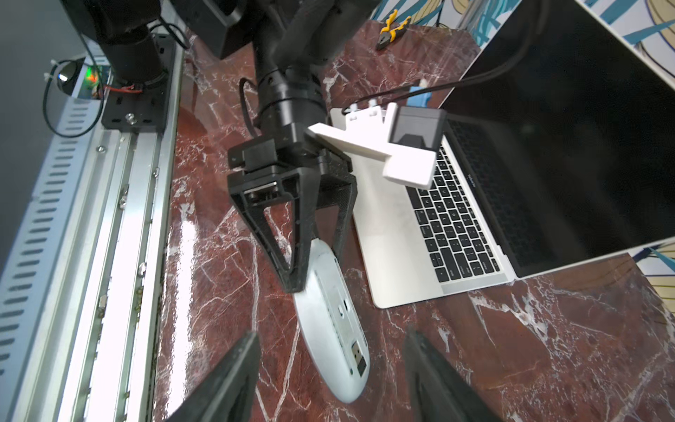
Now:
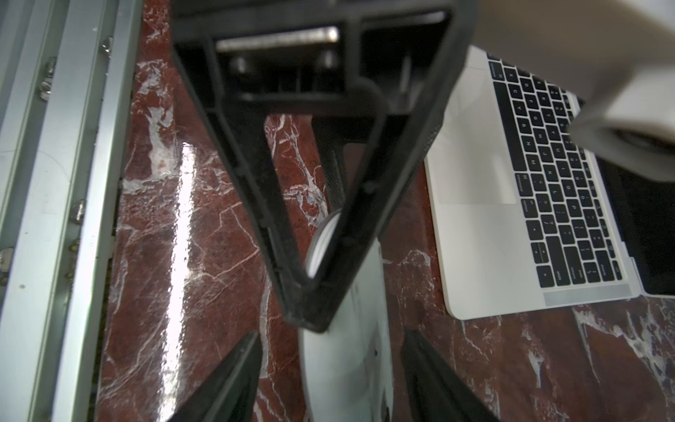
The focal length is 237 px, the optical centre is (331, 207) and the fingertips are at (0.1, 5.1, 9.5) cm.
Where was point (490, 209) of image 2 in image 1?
[398, 236]
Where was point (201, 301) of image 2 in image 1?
[215, 314]
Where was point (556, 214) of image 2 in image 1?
[446, 233]
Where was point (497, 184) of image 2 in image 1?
[402, 219]
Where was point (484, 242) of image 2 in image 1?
[396, 257]
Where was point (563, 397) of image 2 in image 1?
[467, 358]
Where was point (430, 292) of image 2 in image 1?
[363, 294]
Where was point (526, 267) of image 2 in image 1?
[427, 270]
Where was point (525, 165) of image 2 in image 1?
[421, 204]
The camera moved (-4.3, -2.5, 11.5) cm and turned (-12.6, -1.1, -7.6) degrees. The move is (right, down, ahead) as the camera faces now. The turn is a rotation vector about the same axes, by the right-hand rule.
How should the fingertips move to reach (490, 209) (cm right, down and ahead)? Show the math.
In image 1: (398, 236)
Lens distortion: small
With the camera's turn undone = (398, 236) rotated by (12.6, 1.1, 7.6) degrees = (402, 193)
Disparity in x = 402 − 490 = -88 px
Pixels from centre = 402 − 331 = 71 px
Depth = (focal length × move right − pixels from centre × move ahead) ÷ disparity = (237 × (-4.3) − 71 × 11.5) ÷ (-88) = (-1019.1 − 816.5) ÷ (-88) = -1835.6 ÷ (-88) = 20.9 cm
Right of the camera = (x − centre x) × depth ÷ focal length = (490 − 331) × 20.9 ÷ 237 = 14.0 cm
Down from the camera = (y − centre y) × depth ÷ focal length = (209 − 207) × 20.9 ÷ 237 = 0.2 cm
Offset = (right, down, depth) − fingertips = (14.0, 0.2, 20.9) − (0.1, 5.1, 9.5) = (13.9, -4.9, 11.4) cm
Between the fingers? no
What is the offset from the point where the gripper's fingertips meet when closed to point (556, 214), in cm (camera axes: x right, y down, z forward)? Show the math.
In image 1: (446, 233)
Lens distortion: small
With the camera's turn undone = (446, 233) rotated by (12.6, 1.1, 7.6) degrees = (450, 196)
Disparity in x = 450 − 556 = -106 px
Pixels from centre = 450 − 331 = 119 px
Depth = (focal length × move right − pixels from centre × move ahead) ÷ disparity = (237 × (-4.3) − 119 × 11.5) ÷ (-106) = (-1019.1 − 1368.5) ÷ (-106) = -2387.6 ÷ (-106) = 22.5 cm
Right of the camera = (x − centre x) × depth ÷ focal length = (556 − 331) × 22.5 ÷ 237 = 21.4 cm
Down from the camera = (y − centre y) × depth ÷ focal length = (214 − 207) × 22.5 ÷ 237 = 0.7 cm
Offset = (right, down, depth) − fingertips = (21.4, 0.7, 22.5) − (0.1, 5.1, 9.5) = (21.3, -4.4, 13.0) cm
Between the fingers? no
